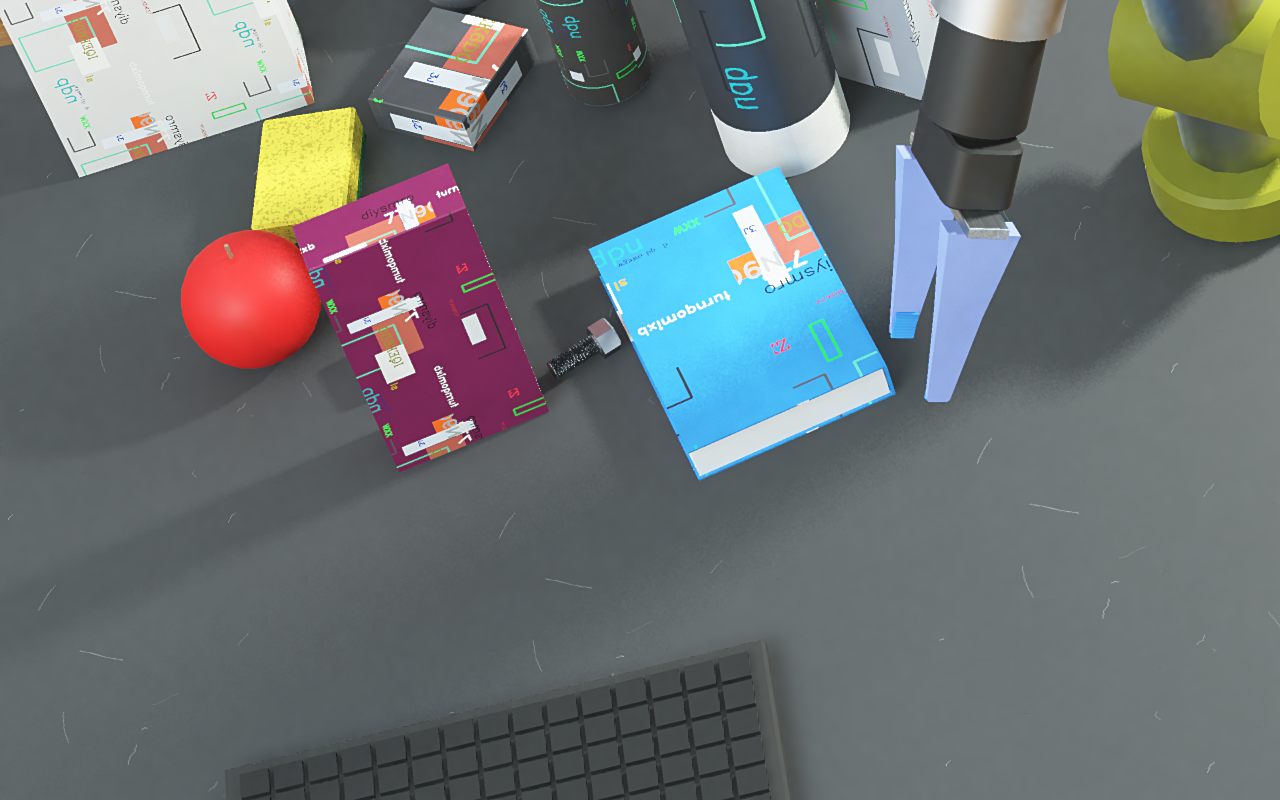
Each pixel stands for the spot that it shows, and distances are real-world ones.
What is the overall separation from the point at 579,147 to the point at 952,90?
1.798 feet

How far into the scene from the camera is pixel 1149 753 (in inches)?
97.91

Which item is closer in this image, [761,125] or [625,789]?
[625,789]

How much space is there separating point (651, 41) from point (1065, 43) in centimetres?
25.6

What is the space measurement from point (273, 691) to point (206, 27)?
1.472ft

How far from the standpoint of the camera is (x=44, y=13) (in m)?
2.857

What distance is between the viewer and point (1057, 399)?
2.653 m

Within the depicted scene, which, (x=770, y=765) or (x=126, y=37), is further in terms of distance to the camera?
(x=126, y=37)

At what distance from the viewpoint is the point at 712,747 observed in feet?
8.325

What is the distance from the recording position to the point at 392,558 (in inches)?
106.25

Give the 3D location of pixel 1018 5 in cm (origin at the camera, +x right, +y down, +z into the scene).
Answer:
(18.1, -18.9, 231.9)

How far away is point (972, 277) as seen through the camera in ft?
7.816

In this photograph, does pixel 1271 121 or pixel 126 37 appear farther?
pixel 126 37

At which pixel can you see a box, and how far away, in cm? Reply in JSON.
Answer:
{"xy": [453, 78], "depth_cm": 289.4}

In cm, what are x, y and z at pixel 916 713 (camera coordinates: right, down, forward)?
(14.5, 16.4, 254.0)

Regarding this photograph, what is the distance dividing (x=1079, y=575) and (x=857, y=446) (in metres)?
0.163

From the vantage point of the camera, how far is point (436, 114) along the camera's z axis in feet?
9.441

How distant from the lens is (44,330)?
2881 mm

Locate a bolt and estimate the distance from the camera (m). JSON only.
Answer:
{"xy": [587, 348], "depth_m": 2.746}
